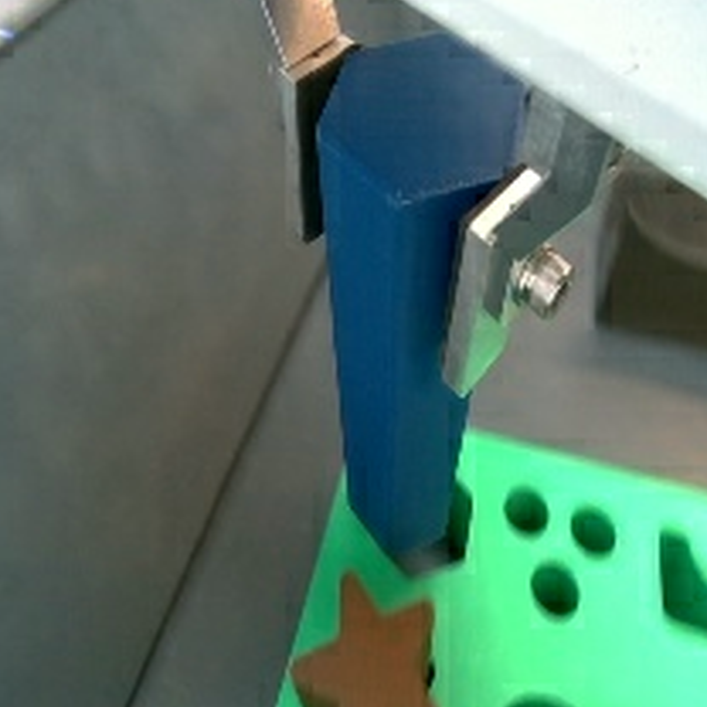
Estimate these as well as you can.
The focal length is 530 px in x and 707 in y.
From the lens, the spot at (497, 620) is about 0.233 m away.
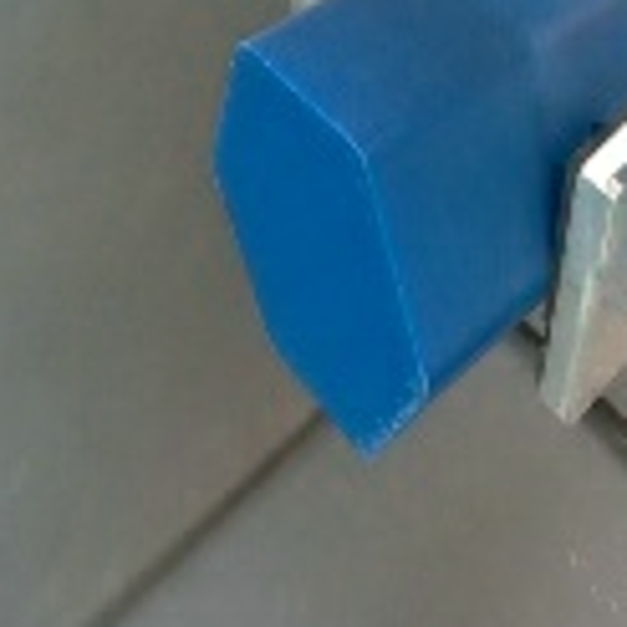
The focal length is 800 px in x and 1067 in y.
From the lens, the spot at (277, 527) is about 0.328 m away.
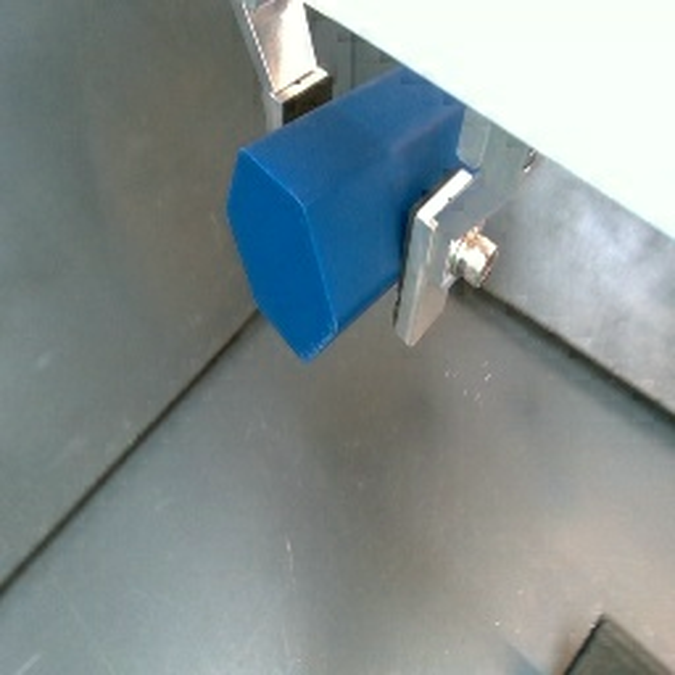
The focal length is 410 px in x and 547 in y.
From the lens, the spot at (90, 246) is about 0.203 m away.
